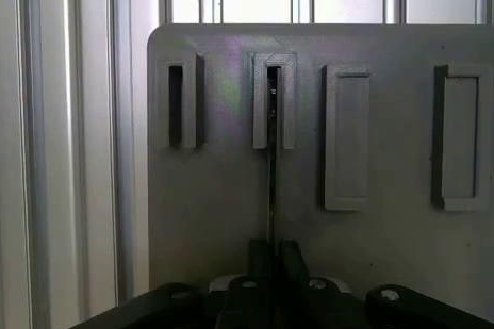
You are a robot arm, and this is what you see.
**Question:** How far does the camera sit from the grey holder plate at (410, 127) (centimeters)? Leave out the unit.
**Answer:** 17.4

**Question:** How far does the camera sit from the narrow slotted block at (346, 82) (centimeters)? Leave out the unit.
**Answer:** 16.6

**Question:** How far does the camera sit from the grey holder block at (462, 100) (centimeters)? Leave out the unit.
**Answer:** 16.6

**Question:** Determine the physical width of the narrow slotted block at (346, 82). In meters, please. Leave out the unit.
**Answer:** 0.017

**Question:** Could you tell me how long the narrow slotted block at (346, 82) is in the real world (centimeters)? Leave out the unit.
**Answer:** 5.7

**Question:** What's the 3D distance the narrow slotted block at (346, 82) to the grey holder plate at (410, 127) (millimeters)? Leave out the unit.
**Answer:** 35

